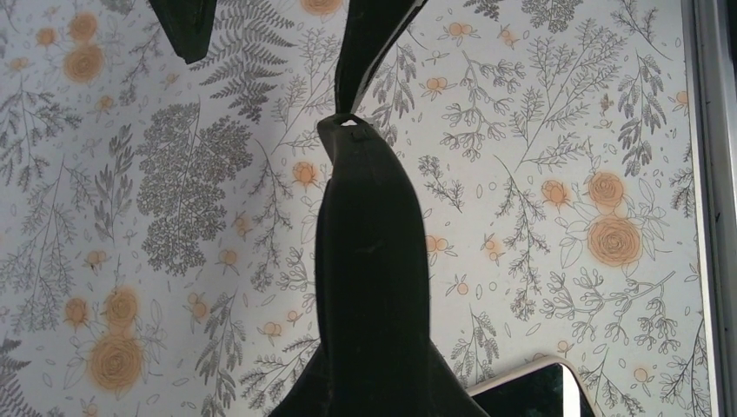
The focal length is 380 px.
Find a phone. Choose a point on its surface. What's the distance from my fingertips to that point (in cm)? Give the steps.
Where the fingertips would meet: pixel (377, 343), depth ≈ 9.5 cm
Phone: pixel (541, 390), depth ≈ 25.8 cm
Ahead = object depth − fingertip depth = 25.8 − 9.5 = 16.3 cm
Right of the fingertips ≈ 11.6 cm
Down from the fingertips ≈ 9.2 cm
Total distance = √(ahead² + right² + down²) = √(16.3² + 11.6² + 9.2²) = 22.0 cm
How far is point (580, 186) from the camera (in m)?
0.296
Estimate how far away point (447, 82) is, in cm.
32.4
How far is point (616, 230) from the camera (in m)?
0.287
